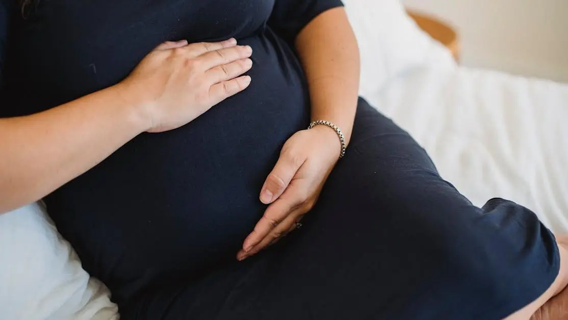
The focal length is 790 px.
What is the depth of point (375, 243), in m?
0.93
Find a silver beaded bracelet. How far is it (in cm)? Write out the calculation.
Position in the image: (337, 131)
Opposite edges: (318, 120), (346, 147)
Span in the image = √((346 − 318)² + (147 − 120)²) = 39 px
Real span ≈ 5.3 cm
Depth = focal length × real span ÷ span in the image = 790 × 5.3 ÷ 39 = 107.4 cm
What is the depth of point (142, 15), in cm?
97.5
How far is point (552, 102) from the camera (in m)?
1.37
